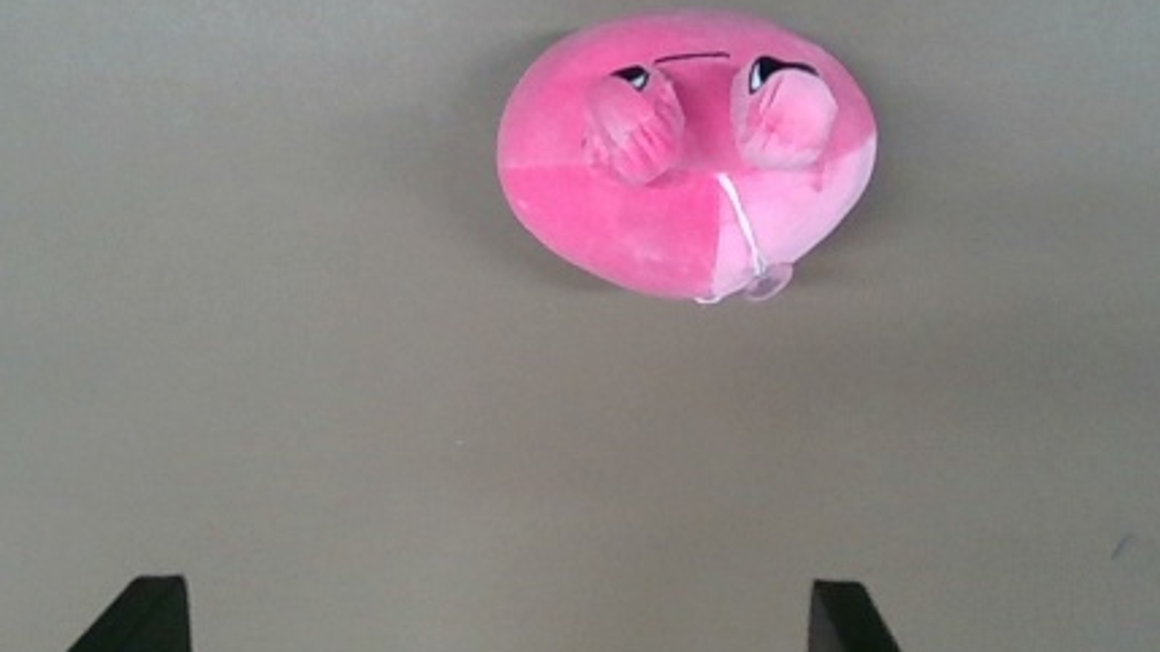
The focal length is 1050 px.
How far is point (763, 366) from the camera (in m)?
0.633
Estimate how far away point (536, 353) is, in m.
0.639
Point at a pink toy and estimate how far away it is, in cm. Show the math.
Position in the image: (690, 152)
Opposite edges: (496, 158), (874, 158)
Size in the image = 874 - 496 = 378 px
Real size ≈ 18.5 cm
Depth = focal length * real size / size in the image = 1050 * 18.5 / 378 = 51.4 cm
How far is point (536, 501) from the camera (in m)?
0.655
